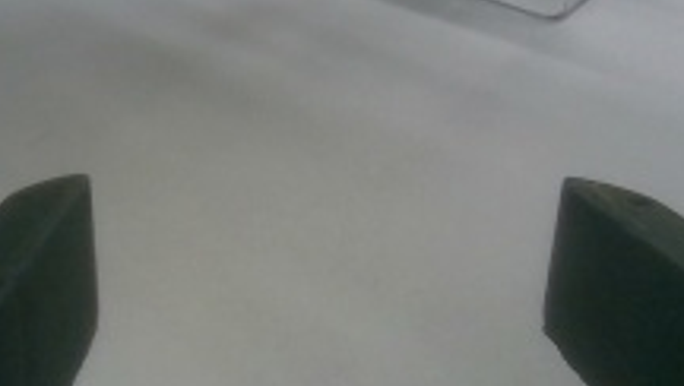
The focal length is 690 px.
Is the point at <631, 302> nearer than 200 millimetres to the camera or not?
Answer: yep
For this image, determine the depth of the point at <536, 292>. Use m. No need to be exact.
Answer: I'd estimate 0.20 metres.
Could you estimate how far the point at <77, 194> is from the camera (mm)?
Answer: Looks like 89 millimetres.
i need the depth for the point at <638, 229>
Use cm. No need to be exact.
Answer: Maybe 9 centimetres.
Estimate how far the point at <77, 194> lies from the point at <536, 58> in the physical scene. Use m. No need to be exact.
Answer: Straight line: 0.23 metres.
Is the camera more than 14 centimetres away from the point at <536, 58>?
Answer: yep
